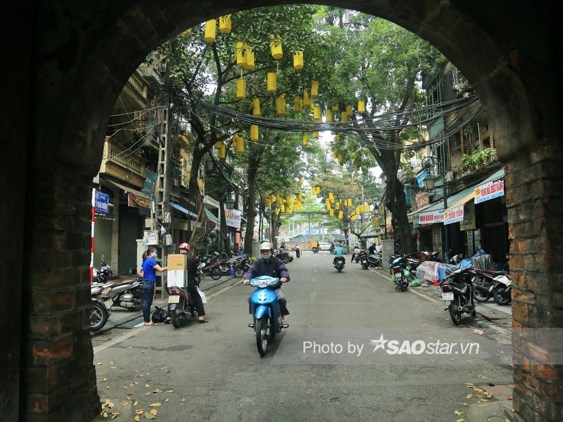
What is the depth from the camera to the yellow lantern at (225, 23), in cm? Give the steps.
Edge pixels: (225, 15), (225, 33)
Physical size across the view ≈ 34.8 cm
Size in the image = 33 - 15 = 18 px
Focal length ≈ 410 px
Distance from the camera = focal length · physical size / size in the image = 410 · 34.8 / 18 = 792.7 cm
